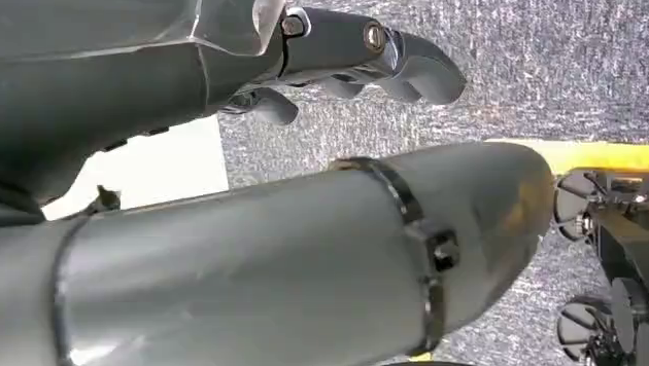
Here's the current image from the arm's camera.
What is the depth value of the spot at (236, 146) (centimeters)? The depth is 98.4 centimeters.
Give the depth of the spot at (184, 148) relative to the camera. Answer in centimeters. 101.3 centimeters, roughly.
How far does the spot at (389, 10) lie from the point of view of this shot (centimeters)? Its depth is about 66.5 centimeters.
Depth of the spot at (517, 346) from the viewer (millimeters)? Depth: 639 millimeters.
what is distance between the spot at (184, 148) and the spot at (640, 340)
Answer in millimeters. It comes to 920 millimeters.
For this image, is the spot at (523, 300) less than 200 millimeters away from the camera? nope
